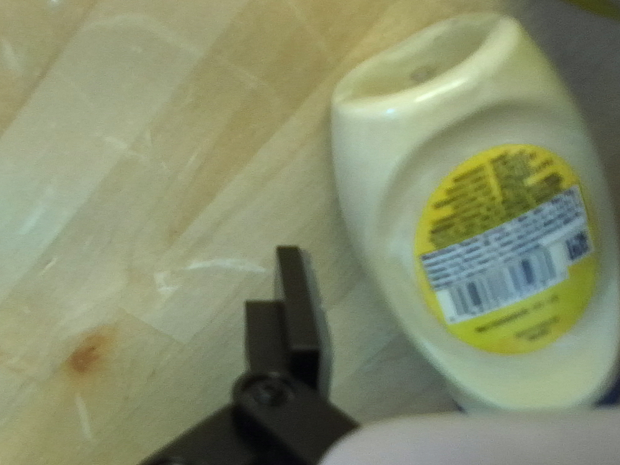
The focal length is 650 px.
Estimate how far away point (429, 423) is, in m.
0.079
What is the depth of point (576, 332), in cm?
16.5
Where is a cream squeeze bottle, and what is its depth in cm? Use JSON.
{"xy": [390, 175], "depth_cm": 14.8}
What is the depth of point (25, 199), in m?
0.183
